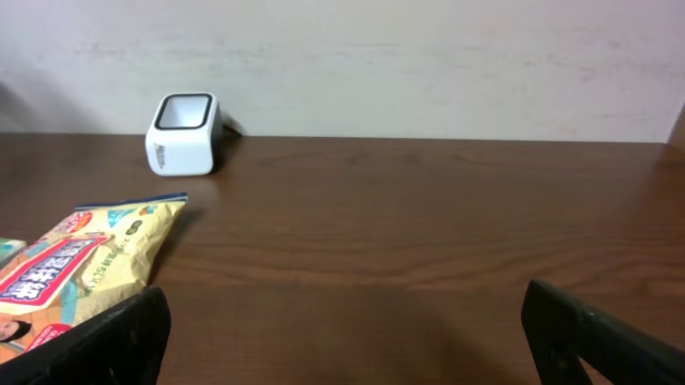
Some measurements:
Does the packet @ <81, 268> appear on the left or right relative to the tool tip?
left

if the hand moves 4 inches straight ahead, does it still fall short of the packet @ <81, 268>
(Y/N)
Y

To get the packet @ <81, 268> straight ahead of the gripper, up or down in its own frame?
down

